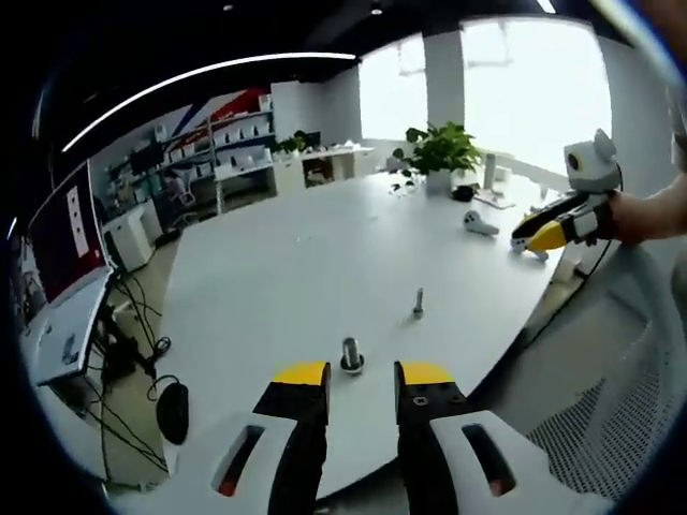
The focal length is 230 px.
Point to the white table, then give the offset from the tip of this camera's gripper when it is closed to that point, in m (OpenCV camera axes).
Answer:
(302, 258), offset (-0.148, -0.060, 0.467)

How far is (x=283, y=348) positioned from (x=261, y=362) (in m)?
0.047

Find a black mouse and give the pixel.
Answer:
(172, 411)

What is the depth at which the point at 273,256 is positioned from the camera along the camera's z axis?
0.605 metres

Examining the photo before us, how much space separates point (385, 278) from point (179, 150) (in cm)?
616.4

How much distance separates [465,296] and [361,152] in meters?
3.680

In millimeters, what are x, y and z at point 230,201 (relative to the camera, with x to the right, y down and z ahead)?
(-2846, -1335, 4328)

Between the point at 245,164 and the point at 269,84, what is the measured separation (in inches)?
133.86

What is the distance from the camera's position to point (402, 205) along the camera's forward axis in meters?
0.893

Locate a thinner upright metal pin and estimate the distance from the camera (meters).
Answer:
(418,306), 0.381 meters

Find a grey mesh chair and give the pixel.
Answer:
(611, 408)

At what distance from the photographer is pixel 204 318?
40.5 centimetres

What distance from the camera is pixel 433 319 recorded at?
38.6 cm

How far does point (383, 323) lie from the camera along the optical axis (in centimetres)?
38.9

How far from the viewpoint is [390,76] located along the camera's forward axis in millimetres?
3129

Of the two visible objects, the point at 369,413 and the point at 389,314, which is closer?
the point at 369,413

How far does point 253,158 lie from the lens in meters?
3.081

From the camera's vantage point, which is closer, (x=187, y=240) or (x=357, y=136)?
(x=187, y=240)

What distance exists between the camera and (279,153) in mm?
3256

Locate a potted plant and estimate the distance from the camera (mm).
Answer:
[440,150], 895 mm

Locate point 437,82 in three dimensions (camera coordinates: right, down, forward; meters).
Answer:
(1.030, -2.358, 2.165)

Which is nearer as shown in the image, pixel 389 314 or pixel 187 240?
pixel 389 314
